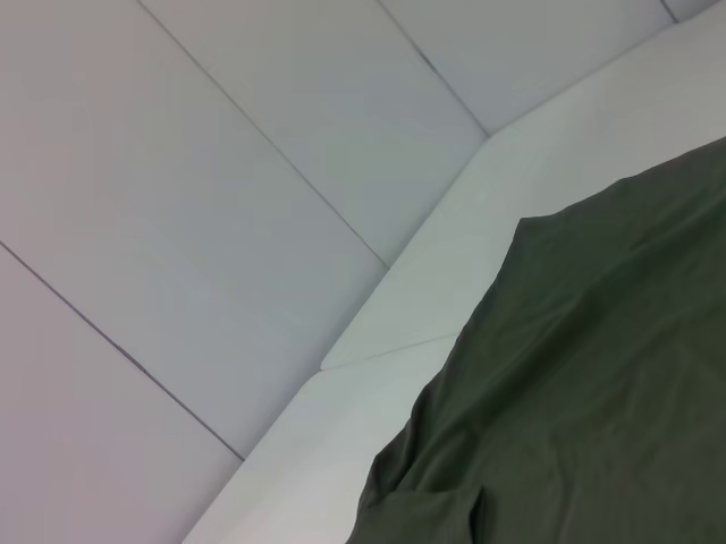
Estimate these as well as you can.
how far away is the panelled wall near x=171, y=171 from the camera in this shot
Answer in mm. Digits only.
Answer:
982
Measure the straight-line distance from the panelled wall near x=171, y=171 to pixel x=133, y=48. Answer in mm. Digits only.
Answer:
185
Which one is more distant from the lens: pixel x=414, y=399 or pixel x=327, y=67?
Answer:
pixel x=327, y=67
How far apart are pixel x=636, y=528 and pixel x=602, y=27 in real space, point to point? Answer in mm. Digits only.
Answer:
877
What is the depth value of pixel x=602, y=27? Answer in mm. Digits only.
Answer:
1045
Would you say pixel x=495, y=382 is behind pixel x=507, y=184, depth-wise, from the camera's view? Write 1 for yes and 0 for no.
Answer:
0
